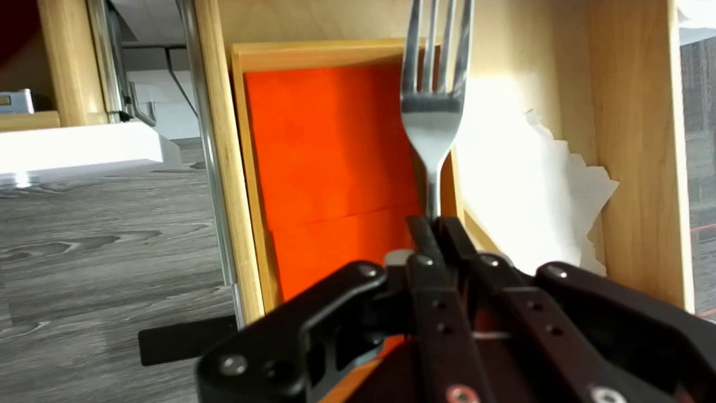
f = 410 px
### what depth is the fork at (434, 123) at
17.3 centimeters.

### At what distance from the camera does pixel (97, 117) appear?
25.0 centimeters.

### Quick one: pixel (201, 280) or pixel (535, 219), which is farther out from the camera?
Pixel (201, 280).

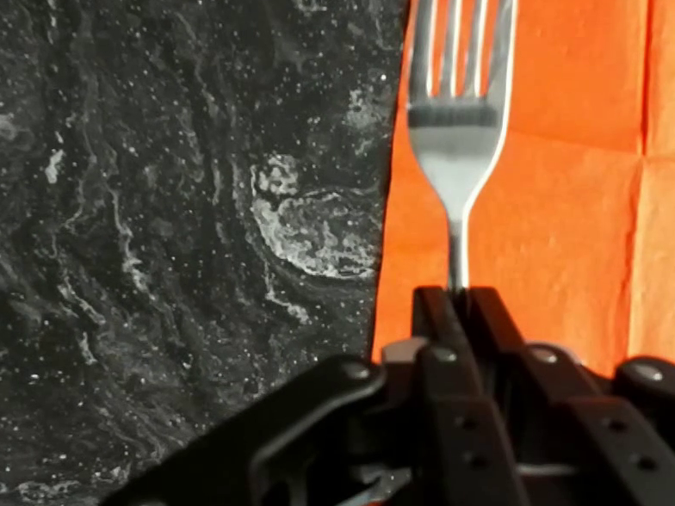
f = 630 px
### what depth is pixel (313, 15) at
27.0 centimeters.

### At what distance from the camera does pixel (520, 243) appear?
28.2 centimeters.

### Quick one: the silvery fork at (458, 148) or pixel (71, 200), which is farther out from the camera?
Pixel (71, 200).

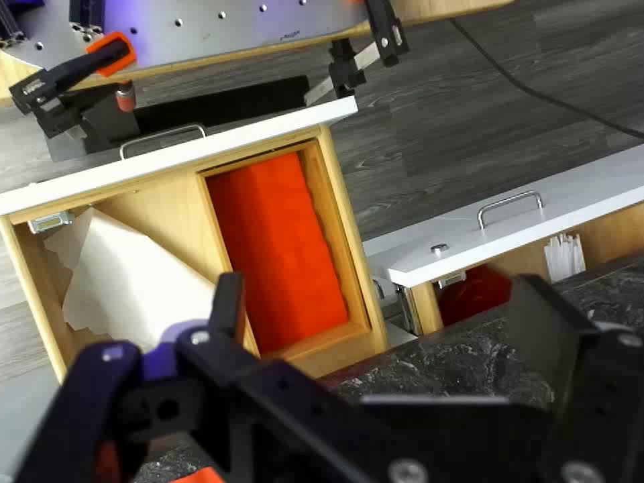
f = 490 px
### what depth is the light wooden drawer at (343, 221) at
62.2 centimeters.

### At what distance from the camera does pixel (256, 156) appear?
61.8 centimeters.

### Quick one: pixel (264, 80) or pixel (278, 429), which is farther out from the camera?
Pixel (264, 80).

